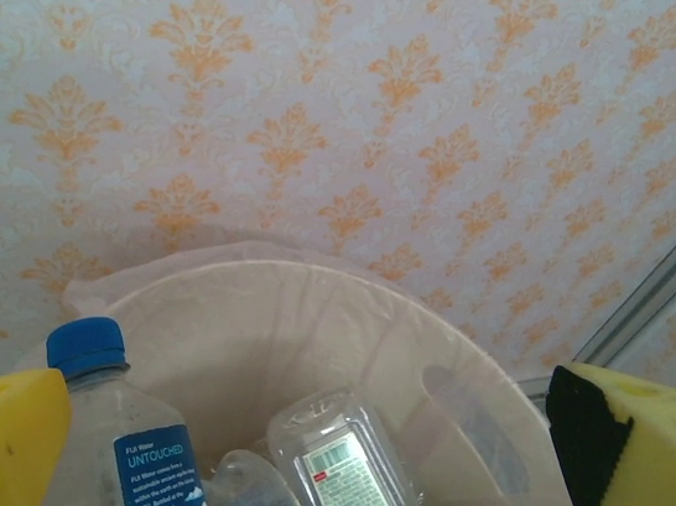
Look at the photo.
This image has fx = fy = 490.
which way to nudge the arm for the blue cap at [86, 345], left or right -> left
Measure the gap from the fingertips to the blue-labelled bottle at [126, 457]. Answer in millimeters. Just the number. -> 107
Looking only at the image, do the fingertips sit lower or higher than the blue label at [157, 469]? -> Higher.
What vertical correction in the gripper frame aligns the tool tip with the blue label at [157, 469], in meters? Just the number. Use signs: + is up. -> -0.086
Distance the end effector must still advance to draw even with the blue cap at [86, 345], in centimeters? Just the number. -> 8.2
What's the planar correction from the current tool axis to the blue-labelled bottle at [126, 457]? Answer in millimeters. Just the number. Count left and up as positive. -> 61, -77
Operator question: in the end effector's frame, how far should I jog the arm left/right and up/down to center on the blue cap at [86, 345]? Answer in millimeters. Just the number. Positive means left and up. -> 89, -63
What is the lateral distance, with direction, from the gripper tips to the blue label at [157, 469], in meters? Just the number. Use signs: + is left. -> 0.052
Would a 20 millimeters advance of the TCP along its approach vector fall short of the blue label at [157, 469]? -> Yes.
